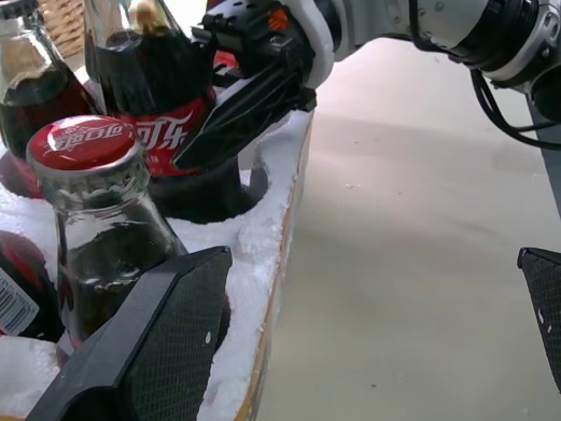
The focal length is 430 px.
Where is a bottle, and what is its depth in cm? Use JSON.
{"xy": [154, 75], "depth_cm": 18.4}
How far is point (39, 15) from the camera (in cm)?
18.0
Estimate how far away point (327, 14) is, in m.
0.242
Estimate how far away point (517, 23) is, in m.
0.276
